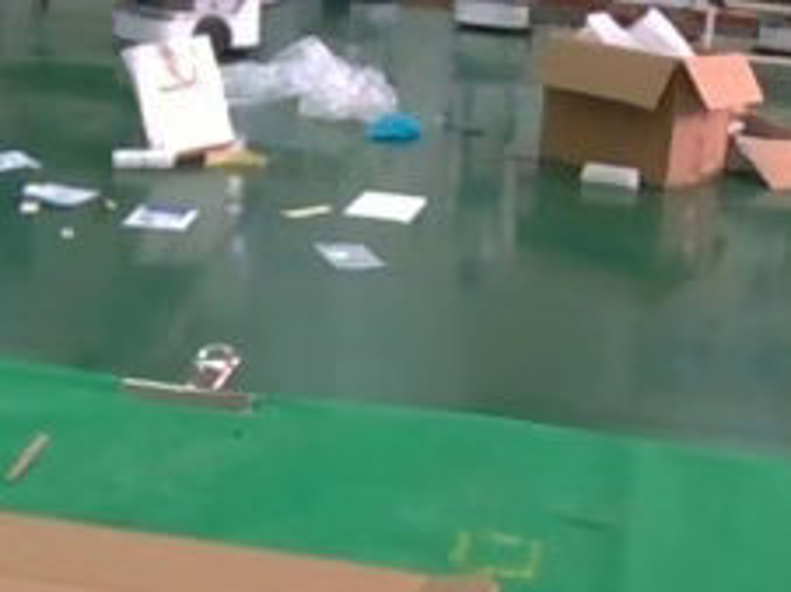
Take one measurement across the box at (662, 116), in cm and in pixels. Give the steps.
Actual size ≈ 55.6 cm
Opposite edges: (545, 103), (729, 124)
Size in pixels = √((729 − 545)² + (124 − 103)²) = 185 px
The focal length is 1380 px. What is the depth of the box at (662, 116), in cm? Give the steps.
Depth = focal length × actual size / size in pixels = 1380 × 55.6 / 185 = 414.7 cm
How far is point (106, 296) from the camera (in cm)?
299.6
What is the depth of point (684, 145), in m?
4.044
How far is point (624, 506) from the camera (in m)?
0.683
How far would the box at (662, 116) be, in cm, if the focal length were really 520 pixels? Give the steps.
Depth = focal length × actual size / size in pixels = 520 × 55.6 / 185 = 156.3 cm
